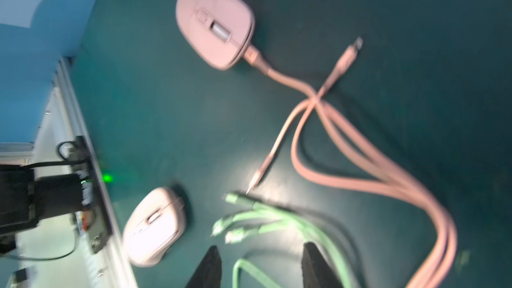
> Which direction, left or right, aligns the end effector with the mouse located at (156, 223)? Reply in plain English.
The lateral correction needed for the mouse located at (156, 223) is to the left.
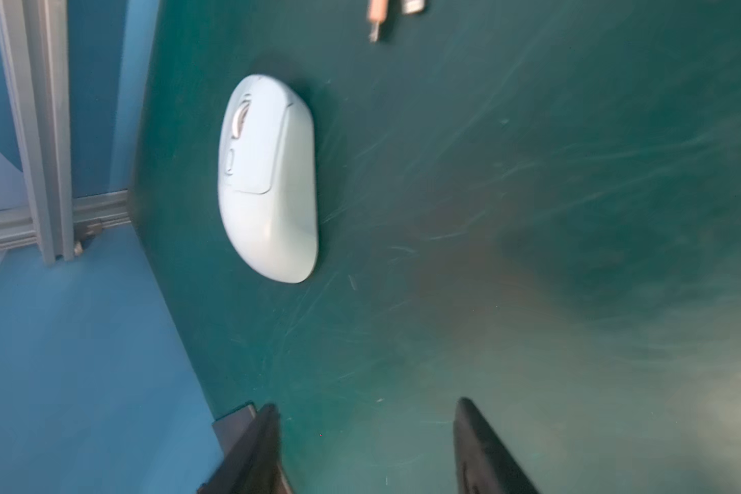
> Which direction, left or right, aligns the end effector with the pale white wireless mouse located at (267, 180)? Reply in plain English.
The lateral correction needed for the pale white wireless mouse located at (267, 180) is to the left.
